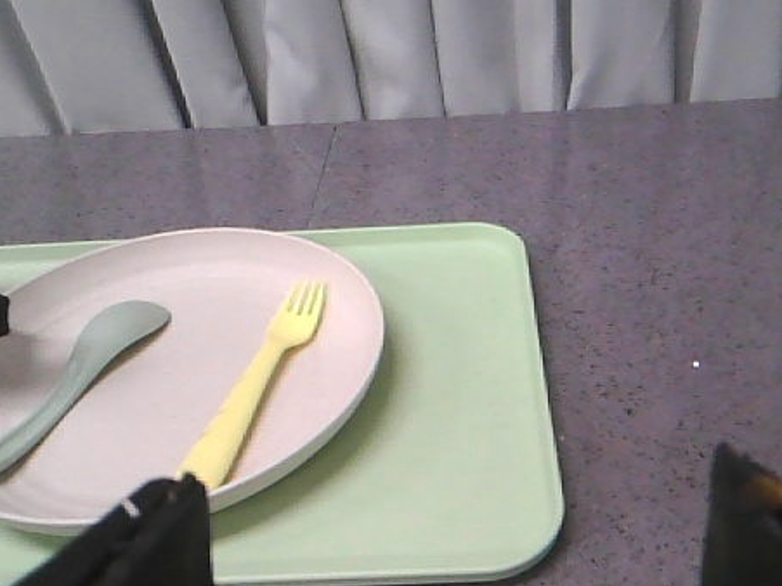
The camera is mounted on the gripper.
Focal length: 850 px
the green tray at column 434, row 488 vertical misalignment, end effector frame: down by 14.0cm
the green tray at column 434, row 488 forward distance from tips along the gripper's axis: 22.7cm
